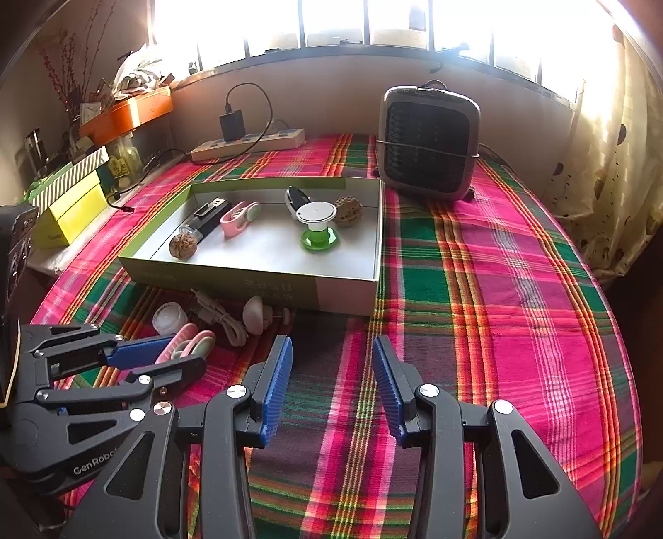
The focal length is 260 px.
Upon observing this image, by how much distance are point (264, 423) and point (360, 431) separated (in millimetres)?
76

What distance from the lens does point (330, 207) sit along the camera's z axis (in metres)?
0.21

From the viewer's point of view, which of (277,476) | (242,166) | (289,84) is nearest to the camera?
(277,476)

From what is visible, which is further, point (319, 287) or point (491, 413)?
point (319, 287)

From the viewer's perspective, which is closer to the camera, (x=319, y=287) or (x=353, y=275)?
(x=319, y=287)

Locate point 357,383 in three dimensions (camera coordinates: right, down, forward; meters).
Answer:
(0.017, 0.063, 0.142)

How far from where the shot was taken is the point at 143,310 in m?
0.19

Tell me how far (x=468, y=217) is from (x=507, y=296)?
11.7 centimetres

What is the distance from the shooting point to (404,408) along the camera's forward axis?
7.1 centimetres

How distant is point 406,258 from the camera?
0.21 metres

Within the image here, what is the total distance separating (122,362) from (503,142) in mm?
732

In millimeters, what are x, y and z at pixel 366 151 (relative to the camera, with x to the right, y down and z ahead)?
(67, -234, 425)

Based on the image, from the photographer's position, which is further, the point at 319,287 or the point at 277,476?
the point at 319,287

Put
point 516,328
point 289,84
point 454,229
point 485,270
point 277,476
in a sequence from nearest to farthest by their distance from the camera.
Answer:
point 277,476, point 516,328, point 485,270, point 454,229, point 289,84

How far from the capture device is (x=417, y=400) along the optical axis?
74 mm

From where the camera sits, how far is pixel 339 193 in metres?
0.27

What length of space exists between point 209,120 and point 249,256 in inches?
21.16

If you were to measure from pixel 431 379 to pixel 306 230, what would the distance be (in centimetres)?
15.9

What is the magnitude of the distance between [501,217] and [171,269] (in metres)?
0.36

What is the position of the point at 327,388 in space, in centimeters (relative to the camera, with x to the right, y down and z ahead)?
(-0.1, 6.5, 14.2)

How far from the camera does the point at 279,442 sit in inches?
4.66

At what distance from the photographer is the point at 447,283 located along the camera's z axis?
19.1 centimetres

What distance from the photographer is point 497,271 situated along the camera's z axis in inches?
7.76
